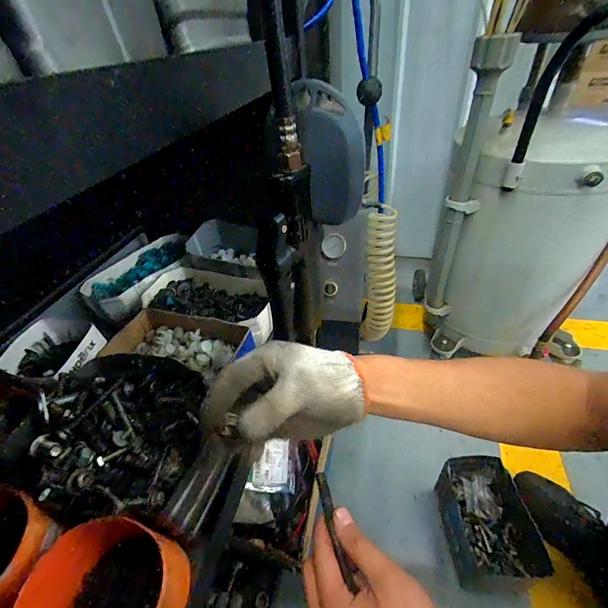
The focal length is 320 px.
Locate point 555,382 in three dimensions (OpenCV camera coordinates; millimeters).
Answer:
(250, 78, 316)

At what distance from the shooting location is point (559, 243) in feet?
2.385

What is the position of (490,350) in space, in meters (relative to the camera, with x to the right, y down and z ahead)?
(0.536, 0.134, 0.914)

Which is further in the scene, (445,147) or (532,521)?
(445,147)

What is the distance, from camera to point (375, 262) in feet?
2.461

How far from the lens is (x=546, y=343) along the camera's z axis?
33.65 inches

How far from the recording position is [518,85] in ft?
2.026

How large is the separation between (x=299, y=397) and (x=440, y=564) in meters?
0.674

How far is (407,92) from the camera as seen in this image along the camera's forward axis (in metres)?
0.624

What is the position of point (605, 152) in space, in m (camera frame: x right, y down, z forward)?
(0.565, -0.285, 0.597)

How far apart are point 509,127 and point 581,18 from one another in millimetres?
218

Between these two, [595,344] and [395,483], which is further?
[595,344]

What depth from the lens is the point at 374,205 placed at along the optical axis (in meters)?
0.732

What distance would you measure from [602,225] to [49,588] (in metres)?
1.043

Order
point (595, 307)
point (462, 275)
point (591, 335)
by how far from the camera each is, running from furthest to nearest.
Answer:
point (595, 307) > point (591, 335) > point (462, 275)

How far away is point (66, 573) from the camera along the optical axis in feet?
0.791

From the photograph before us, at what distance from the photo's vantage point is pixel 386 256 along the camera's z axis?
0.747 m

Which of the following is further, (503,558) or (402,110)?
(402,110)

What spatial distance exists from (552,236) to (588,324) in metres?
0.598

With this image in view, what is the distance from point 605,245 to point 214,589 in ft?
3.599

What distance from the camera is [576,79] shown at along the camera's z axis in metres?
0.639

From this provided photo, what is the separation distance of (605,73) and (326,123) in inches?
22.70

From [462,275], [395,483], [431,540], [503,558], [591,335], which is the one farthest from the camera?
[591,335]
